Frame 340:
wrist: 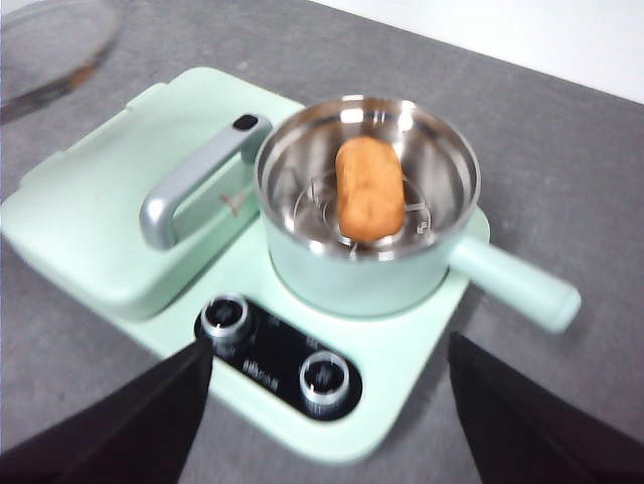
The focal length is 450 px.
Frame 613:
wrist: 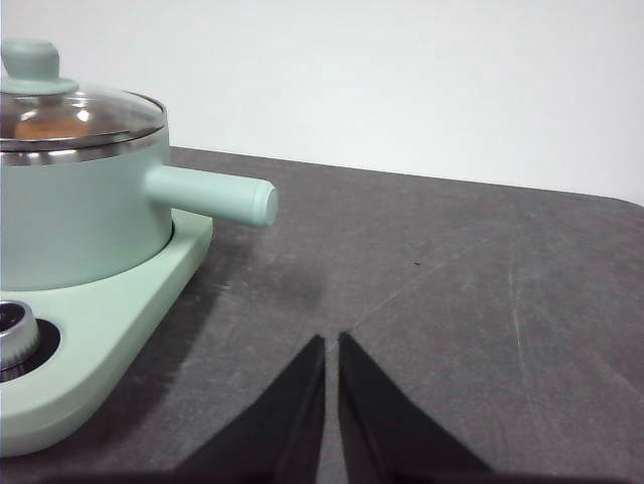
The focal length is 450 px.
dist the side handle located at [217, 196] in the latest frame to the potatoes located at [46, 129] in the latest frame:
4 inches
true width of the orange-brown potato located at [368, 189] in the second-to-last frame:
2 inches
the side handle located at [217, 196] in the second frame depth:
11 inches
